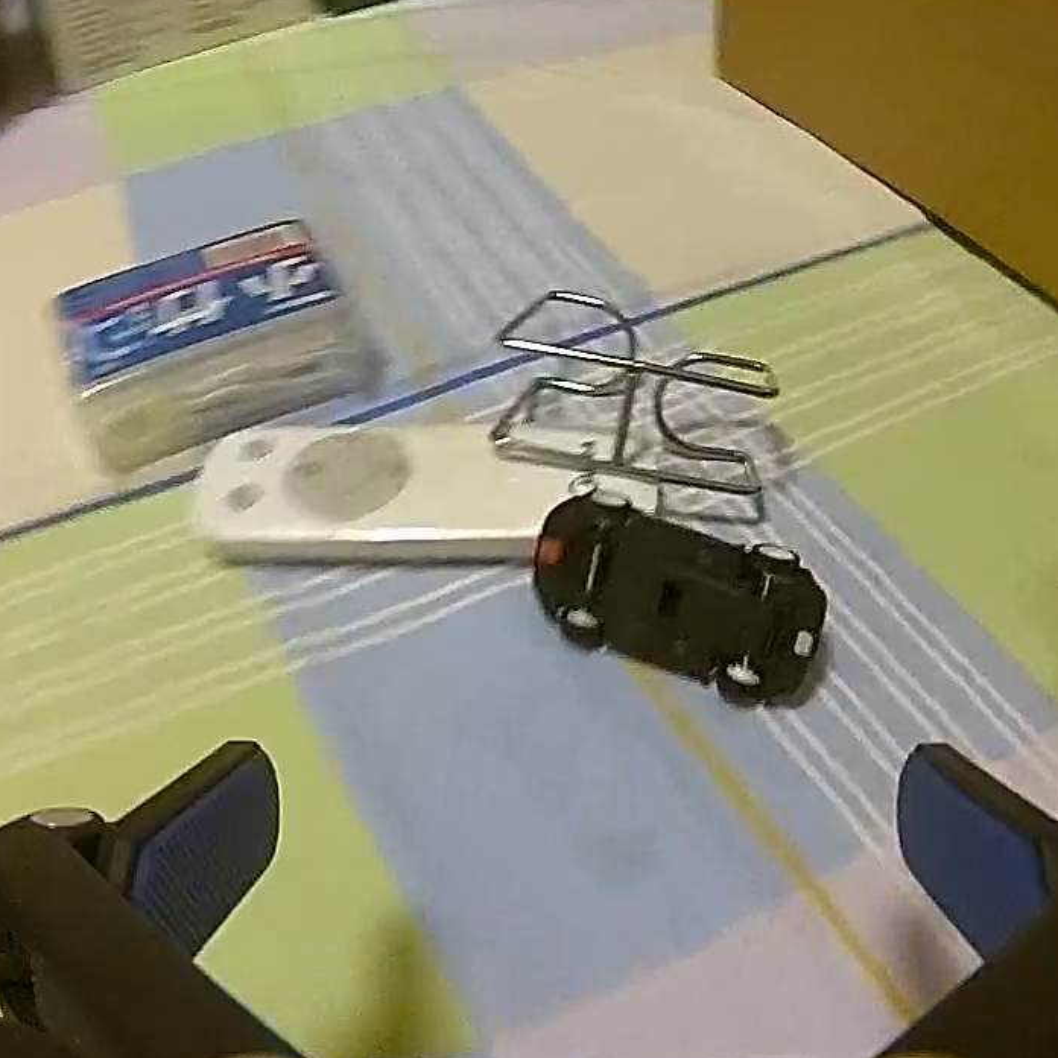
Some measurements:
If this photo were rotated 90 degrees counterclockwise, would the black toy car be above or below the white remote?
1) below
2) above
Answer: 2
Assuming the lens faces north, is the black toy car east or west of the white remote?
1) west
2) east
Answer: 2
